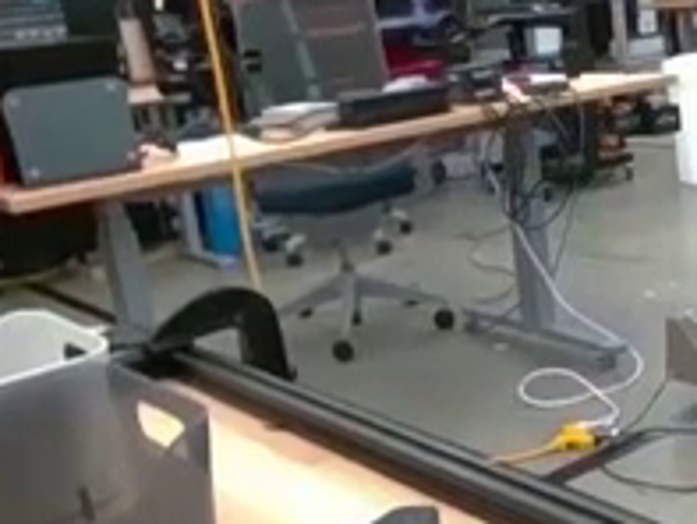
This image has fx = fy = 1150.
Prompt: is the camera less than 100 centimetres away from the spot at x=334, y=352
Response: No

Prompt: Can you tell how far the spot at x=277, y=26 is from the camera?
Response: 297 centimetres

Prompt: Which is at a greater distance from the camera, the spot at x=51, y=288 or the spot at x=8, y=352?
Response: The spot at x=51, y=288

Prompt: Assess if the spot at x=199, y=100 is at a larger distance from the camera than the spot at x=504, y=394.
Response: Yes

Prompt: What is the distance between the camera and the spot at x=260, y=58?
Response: 303 centimetres

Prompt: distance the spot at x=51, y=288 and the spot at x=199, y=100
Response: 80 centimetres

